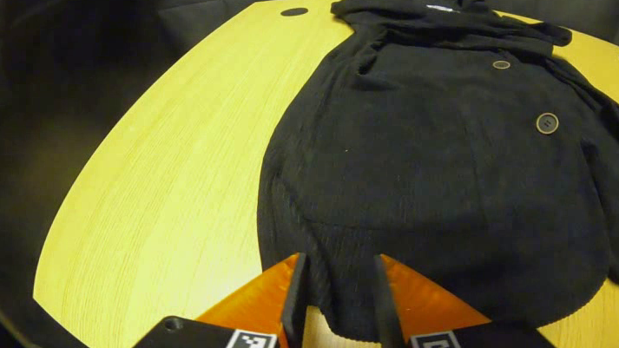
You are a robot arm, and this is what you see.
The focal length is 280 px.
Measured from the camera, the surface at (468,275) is 0.125 m away.
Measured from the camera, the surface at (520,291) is 0.107 m away.
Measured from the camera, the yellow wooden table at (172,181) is 0.202 m away.
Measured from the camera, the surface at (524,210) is 0.136 m away.
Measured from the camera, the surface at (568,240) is 0.112 m away.
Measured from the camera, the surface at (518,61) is 0.233 m away.
